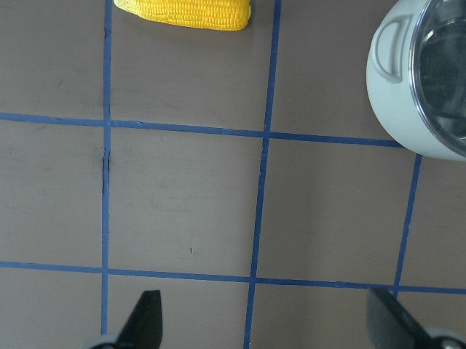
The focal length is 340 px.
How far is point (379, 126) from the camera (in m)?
0.51
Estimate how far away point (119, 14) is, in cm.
47.9
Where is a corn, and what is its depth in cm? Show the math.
Location: (190, 11)
Opposite edges: (137, 15), (250, 15)
Apparent size = 250 - 137 = 113 px
Real size ≈ 15.4 cm
Depth = focal length * real size / apparent size = 340 * 15.4 / 113 = 46.3 cm
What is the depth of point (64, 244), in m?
0.54
